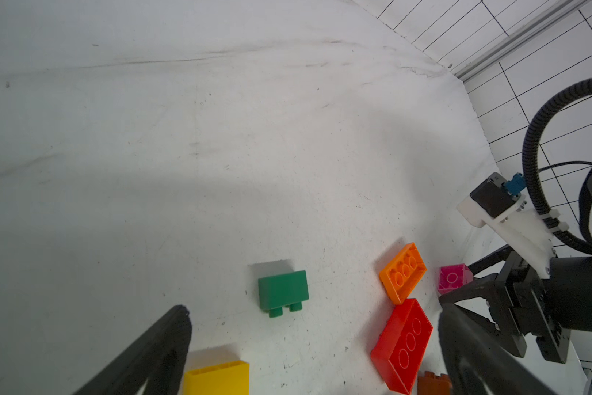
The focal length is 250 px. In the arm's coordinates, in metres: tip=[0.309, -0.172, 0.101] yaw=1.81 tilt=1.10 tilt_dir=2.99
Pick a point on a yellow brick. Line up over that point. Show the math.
Yellow brick: at (223, 379)
Going straight down, the gripper lands at: (230, 318)
Gap right in the image ≈ -0.004 m
Gap up in the image ≈ -0.027 m
Image right, in the arm's axes = (cos(yaw), sin(yaw)) = (cos(1.81), sin(1.81)) = (-0.237, 0.972)
Image up, in the arm's axes = (-sin(yaw), cos(yaw)) = (-0.972, -0.237)
Move = gap right × image right + gap up × image up = -0.004 × (-0.237, 0.972) + (-0.027) × (-0.972, -0.237) = (0.027, 0.003) m
Goal = tip + move = (0.309, -0.172) + (0.027, 0.003) = (0.336, -0.169) m
Length of the move = √(0.027² + 0.003²) = 0.027 m
Already lined up (within 0.02 m)? 0.027 ≥ 0.02, so no
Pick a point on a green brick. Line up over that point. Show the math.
Green brick: at (281, 289)
Going straight down, the gripper lands at: (230, 318)
Gap right in the image ≈ 0.028 m
Gap up in the image ≈ 0.016 m
Image right, in the arm's axes = (cos(yaw), sin(yaw)) = (cos(1.81), sin(1.81)) = (-0.237, 0.972)
Image up, in the arm's axes = (-sin(yaw), cos(yaw)) = (-0.972, -0.237)
Move = gap right × image right + gap up × image up = 0.028 × (-0.237, 0.972) + 0.016 × (-0.972, -0.237) = (-0.022, 0.023) m
Goal = tip + move = (0.309, -0.172) + (-0.022, 0.023) = (0.287, -0.149) m
Length of the move = √((-0.022)² + 0.023²) = 0.032 m
Already lined up (within 0.02 m)? 0.032 ≥ 0.02, so no
